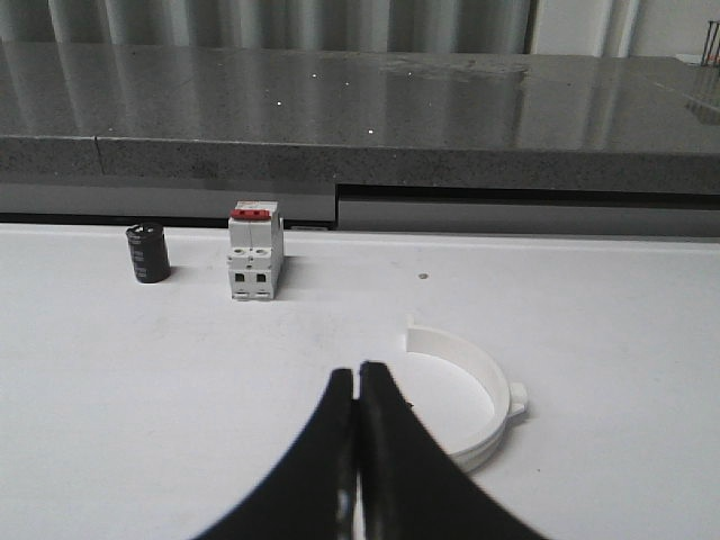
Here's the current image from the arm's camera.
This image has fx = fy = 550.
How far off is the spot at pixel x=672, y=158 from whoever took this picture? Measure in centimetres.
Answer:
53 cm, roughly.
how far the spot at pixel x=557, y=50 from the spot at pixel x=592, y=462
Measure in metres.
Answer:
approx 0.92 m
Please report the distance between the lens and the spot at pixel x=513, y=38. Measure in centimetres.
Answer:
It's roughly 104 cm from the lens.
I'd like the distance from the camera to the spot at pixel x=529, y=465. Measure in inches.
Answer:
It's roughly 13 in from the lens.
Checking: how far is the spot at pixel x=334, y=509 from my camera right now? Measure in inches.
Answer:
I'd say 3 in.
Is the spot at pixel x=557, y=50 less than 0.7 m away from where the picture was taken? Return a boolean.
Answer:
false
